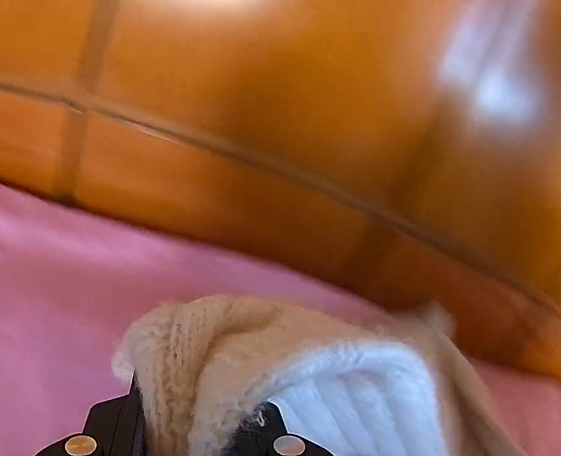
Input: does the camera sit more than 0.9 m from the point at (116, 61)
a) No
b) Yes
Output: a)
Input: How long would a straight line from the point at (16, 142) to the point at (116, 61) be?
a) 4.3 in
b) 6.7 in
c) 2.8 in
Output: b)
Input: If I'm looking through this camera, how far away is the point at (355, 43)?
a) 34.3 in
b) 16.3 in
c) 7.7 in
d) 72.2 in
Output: b)
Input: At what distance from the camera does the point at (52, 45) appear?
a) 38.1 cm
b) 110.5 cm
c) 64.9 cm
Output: a)
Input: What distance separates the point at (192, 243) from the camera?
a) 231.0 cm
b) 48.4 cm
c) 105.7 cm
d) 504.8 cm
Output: b)
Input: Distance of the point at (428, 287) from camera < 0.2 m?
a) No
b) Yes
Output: a)
